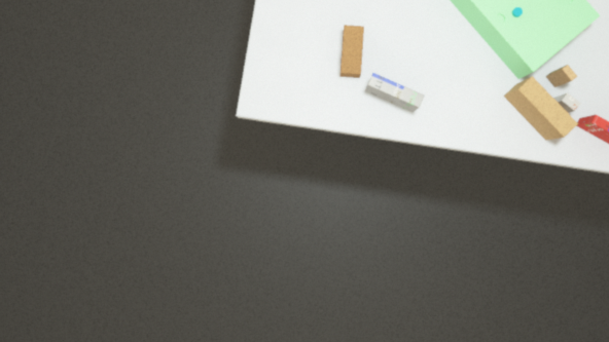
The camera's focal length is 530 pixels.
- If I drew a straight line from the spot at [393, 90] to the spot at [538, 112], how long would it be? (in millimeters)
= 231
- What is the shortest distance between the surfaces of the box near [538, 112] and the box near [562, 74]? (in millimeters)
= 44
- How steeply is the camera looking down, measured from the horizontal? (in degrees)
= 88
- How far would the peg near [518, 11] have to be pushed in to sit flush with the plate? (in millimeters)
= 7
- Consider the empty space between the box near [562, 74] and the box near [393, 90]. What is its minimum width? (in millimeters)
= 223
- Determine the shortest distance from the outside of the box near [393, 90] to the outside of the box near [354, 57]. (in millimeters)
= 16
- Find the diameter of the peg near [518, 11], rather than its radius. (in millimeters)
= 15
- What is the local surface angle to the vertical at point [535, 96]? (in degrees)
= 89
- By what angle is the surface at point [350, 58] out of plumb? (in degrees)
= 90
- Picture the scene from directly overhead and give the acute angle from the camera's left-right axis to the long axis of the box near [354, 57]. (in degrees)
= 86
